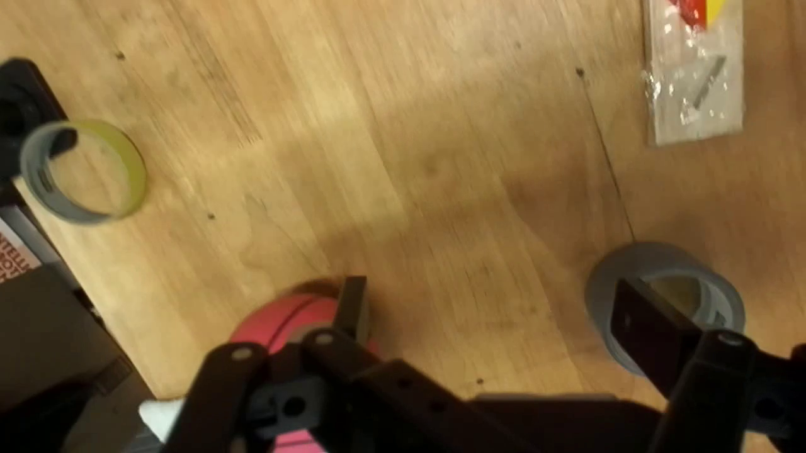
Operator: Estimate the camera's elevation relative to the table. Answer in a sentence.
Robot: It's 34.7 centimeters up.
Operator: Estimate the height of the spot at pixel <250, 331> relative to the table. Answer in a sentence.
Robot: It's 8.3 centimeters up.
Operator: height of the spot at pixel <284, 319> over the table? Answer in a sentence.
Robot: Its height is 7.9 centimeters.
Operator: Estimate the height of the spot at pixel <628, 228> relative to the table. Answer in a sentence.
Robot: It's 0.0 centimeters up.
